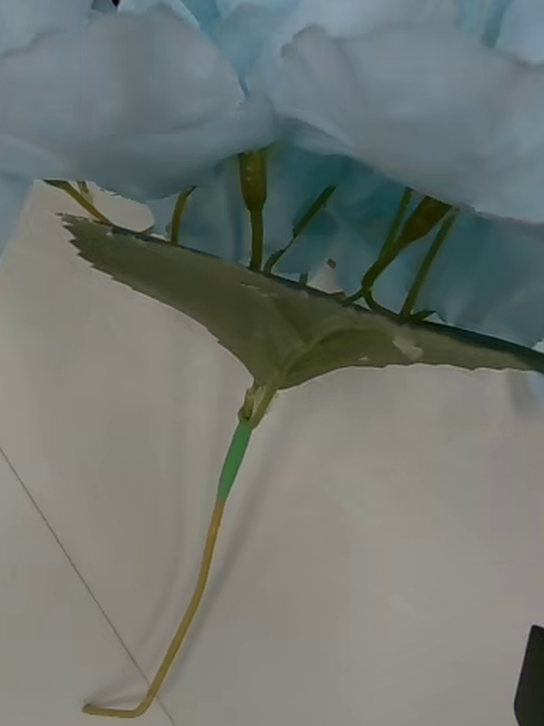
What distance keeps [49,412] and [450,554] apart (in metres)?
0.14

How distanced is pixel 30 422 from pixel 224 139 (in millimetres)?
152

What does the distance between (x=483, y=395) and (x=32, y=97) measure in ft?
0.50

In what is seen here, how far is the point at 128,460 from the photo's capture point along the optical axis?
0.20 meters

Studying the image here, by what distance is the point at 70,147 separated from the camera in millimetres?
71

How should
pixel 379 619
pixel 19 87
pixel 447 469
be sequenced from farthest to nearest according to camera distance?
pixel 379 619, pixel 447 469, pixel 19 87

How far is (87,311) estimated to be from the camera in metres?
0.18

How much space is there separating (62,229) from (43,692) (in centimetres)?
19.0

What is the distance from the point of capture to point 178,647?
0.741ft

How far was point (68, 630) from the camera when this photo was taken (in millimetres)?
234

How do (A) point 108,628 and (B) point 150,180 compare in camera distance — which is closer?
(B) point 150,180

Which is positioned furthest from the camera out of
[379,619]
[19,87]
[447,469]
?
[379,619]

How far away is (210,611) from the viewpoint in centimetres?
22.5

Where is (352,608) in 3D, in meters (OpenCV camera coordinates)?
(0.028, 0.085, 0.220)

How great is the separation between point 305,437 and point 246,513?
0.04 metres

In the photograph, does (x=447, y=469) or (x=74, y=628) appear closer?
(x=447, y=469)

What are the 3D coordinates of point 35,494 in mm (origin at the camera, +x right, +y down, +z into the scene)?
(-81, 45, 210)

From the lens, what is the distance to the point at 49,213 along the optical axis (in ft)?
0.56

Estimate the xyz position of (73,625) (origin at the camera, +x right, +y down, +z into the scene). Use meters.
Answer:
(-0.075, 0.099, 0.233)

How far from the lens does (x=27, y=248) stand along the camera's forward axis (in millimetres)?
176

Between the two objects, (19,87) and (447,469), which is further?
(447,469)

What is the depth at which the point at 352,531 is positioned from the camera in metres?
0.21

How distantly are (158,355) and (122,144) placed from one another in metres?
0.12
